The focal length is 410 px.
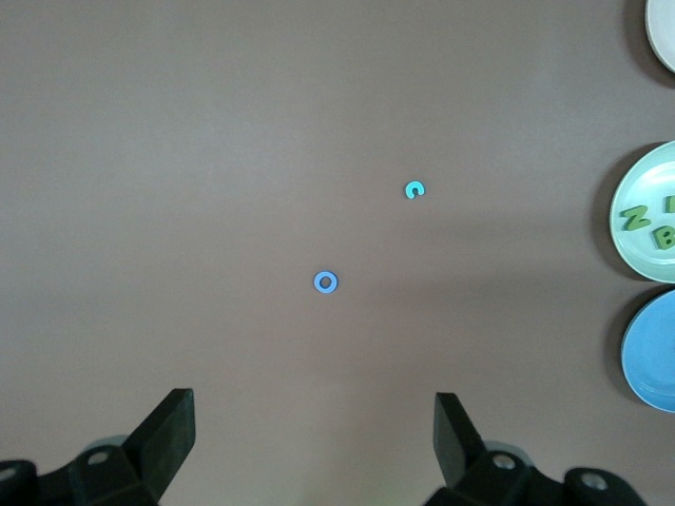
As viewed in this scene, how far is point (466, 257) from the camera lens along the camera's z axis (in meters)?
0.59

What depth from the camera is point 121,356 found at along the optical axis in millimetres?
631

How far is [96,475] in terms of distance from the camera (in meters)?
0.10

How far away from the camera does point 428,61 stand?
21.59 inches

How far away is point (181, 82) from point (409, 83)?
12.30 inches

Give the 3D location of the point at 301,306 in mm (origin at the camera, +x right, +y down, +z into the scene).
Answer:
(-59, 72, 611)

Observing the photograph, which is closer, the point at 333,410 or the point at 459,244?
the point at 459,244

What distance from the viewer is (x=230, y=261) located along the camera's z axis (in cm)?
60.2

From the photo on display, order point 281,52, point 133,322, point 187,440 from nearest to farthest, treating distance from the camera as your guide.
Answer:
point 187,440, point 281,52, point 133,322

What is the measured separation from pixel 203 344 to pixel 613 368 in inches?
24.76

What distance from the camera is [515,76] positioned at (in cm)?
54.9

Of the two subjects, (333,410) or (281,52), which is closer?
(281,52)

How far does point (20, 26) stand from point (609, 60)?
794mm

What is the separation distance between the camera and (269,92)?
55.9cm

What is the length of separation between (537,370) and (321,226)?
15.60 inches

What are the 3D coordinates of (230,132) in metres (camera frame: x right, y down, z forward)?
(-0.154, -0.175, 0.569)

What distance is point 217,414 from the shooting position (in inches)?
25.38
